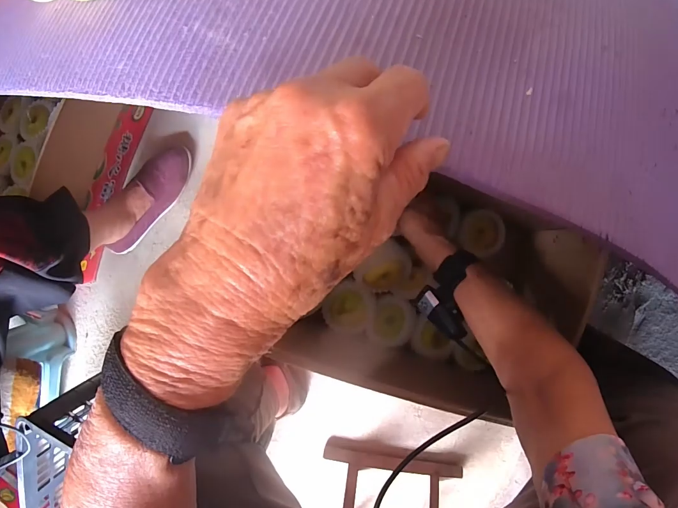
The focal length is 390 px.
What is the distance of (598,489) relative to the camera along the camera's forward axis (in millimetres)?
158

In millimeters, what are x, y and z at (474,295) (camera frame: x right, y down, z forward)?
(133, 39, 367)

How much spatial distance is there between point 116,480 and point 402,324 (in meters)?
0.500

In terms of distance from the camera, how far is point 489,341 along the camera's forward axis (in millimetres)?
339

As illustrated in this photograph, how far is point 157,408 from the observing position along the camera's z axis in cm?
12.1

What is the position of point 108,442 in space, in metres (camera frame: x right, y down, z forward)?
(-0.096, 0.074, 0.127)

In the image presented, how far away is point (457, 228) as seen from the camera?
1.937ft

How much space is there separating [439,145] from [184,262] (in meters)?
0.112

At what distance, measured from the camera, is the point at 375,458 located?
0.625 metres

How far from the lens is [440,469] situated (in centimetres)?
61.7

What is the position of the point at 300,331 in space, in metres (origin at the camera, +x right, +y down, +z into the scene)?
(-0.060, 0.119, 0.598)

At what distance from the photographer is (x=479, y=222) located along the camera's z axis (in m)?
0.589

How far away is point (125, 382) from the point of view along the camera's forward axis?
0.125m

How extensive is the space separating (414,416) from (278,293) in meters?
0.619

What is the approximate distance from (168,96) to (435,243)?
0.314 meters

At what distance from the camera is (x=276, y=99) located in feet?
0.404
